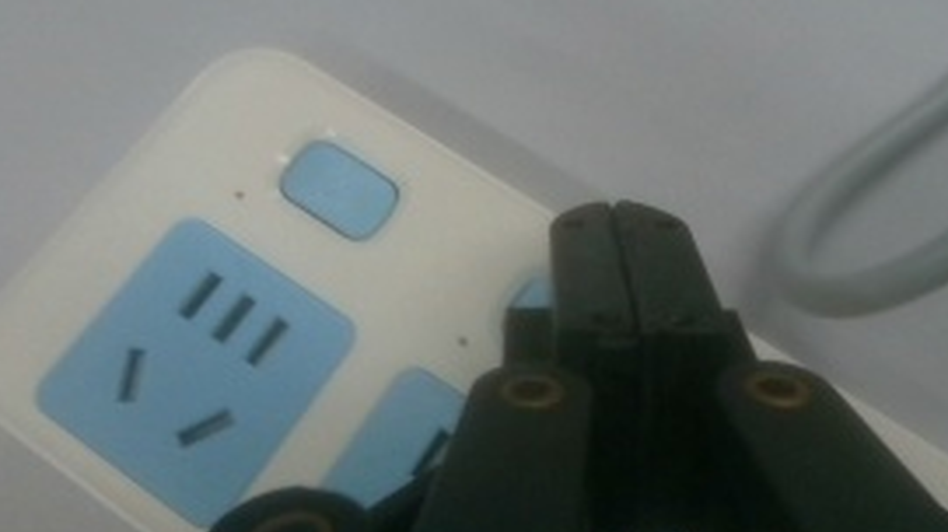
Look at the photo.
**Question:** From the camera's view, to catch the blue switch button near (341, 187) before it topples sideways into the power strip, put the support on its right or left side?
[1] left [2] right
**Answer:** 1

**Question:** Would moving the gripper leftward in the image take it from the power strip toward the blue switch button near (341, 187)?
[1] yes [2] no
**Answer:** 2

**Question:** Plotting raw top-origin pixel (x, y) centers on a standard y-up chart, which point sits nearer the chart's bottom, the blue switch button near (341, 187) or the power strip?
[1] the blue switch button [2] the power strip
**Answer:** 1

